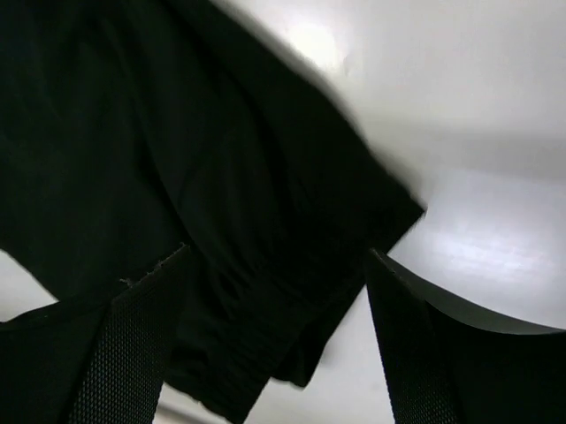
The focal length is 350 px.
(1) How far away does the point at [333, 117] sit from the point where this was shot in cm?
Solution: ~18.9 cm
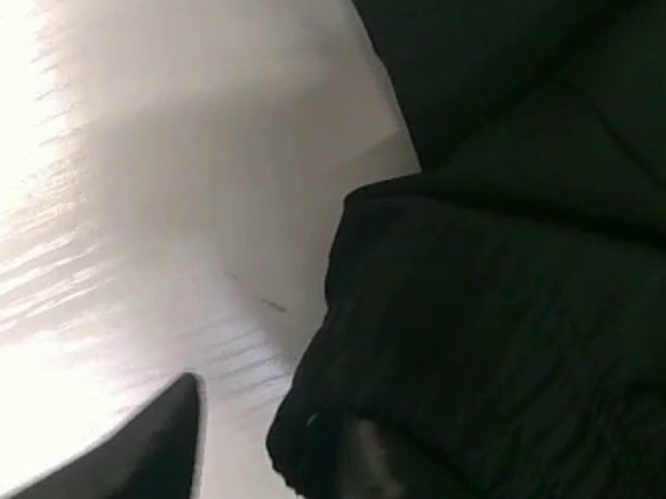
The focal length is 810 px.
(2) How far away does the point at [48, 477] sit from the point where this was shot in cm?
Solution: ~9.3 cm
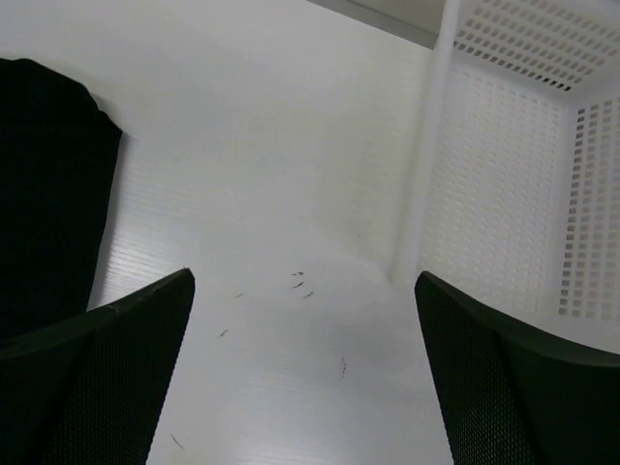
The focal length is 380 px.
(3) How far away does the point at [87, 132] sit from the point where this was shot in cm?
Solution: ~31.5 cm
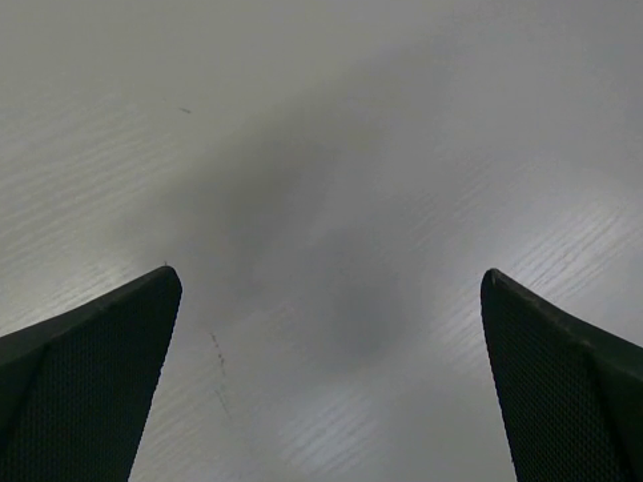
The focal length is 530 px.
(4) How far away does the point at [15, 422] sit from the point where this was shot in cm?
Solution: ~8.2 cm
